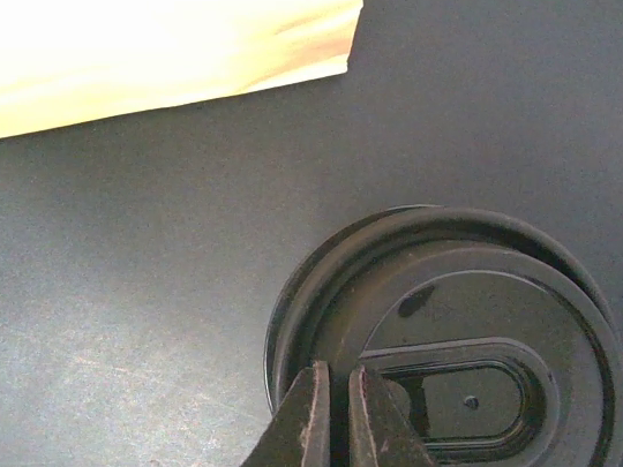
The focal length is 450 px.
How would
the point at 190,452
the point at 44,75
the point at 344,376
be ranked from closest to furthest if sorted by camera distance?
the point at 344,376 → the point at 44,75 → the point at 190,452

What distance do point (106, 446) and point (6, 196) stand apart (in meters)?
0.13

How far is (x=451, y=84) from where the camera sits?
0.726 ft

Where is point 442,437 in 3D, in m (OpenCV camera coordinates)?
(0.030, 0.047, 0.103)

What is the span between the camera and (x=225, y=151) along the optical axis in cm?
21.9

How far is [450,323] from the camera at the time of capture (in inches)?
3.91

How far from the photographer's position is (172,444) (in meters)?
0.22

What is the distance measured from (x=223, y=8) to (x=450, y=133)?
0.13m

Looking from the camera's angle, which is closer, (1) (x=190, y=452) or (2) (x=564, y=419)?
(2) (x=564, y=419)

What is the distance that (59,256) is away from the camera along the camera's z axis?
218 mm

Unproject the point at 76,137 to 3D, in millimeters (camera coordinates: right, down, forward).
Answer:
(-112, -46, 219)

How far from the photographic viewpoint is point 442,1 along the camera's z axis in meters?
0.22

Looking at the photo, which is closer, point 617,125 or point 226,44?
point 226,44

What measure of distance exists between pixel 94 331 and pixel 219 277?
2.56 inches

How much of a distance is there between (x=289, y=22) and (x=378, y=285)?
105mm

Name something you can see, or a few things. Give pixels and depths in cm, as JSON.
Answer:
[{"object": "tan paper bag", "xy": [135, 24], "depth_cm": 13.3}]

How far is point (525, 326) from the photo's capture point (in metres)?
0.10

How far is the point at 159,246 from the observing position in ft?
0.72
